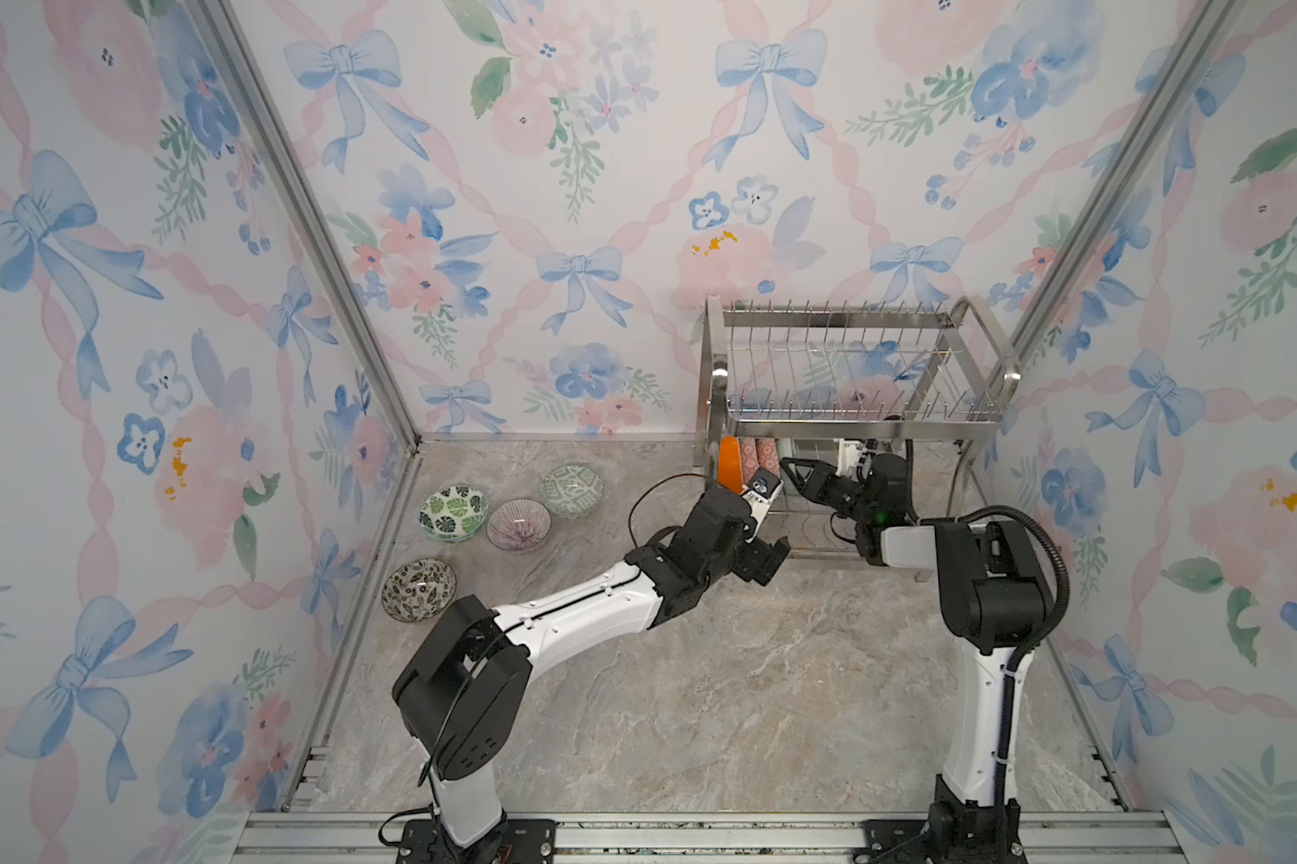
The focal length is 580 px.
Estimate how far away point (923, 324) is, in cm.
103.1
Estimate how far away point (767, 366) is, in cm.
114.0
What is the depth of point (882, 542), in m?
0.837
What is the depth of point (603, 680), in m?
0.903
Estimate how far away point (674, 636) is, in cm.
95.1
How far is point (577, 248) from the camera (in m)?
0.956
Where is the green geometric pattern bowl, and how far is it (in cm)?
(567, 490), 111.8 cm
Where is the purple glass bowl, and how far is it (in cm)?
(518, 524), 106.6 cm
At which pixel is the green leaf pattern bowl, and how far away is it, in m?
(451, 513), 1.085 m
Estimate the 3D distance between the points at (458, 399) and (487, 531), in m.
0.336
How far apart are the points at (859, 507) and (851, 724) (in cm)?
32.9
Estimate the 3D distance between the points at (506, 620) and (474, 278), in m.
0.714
